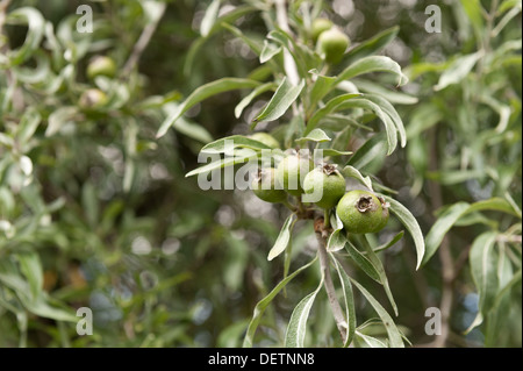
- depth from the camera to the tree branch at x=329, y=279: 42.7 cm
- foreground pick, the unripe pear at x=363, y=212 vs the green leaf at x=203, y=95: The unripe pear
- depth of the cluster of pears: 42.0 cm
